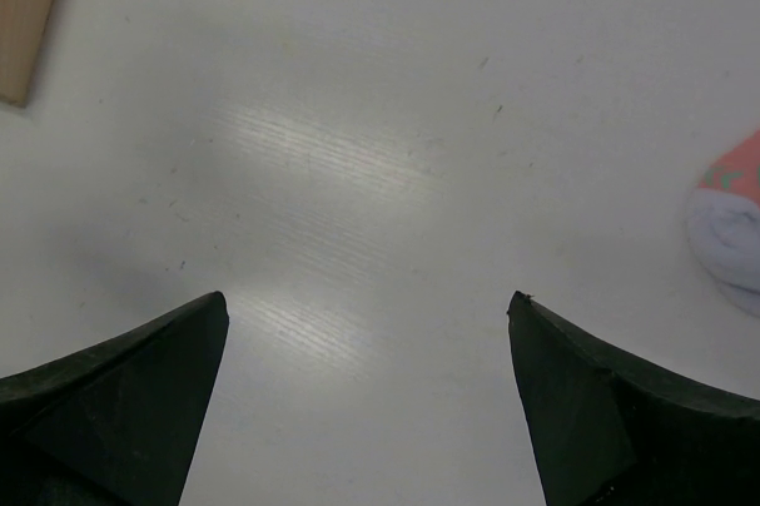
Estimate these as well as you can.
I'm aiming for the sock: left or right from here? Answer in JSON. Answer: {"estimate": "right"}
